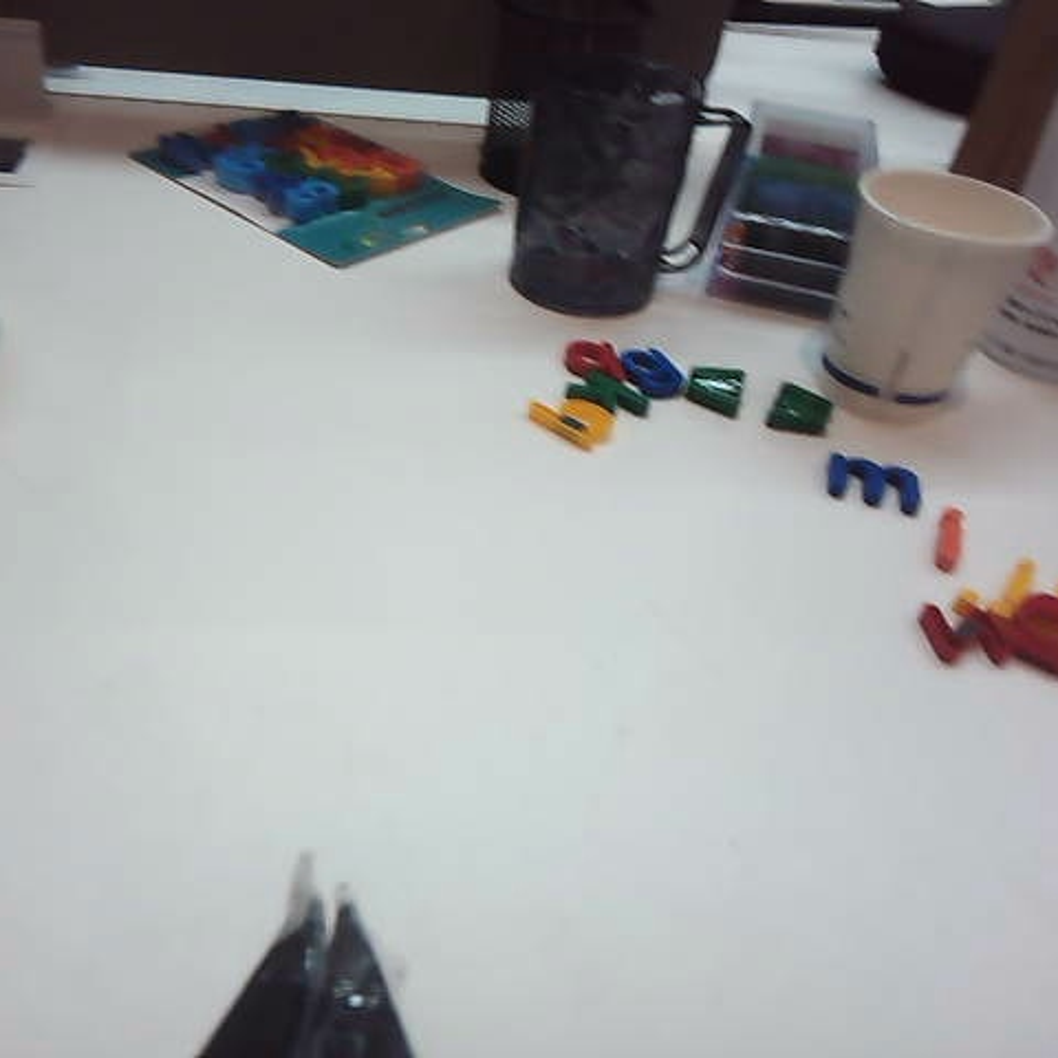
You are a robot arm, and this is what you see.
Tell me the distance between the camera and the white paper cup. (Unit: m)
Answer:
0.38 m
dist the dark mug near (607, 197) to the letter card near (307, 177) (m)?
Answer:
0.18 m
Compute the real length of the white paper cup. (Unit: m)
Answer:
0.10 m
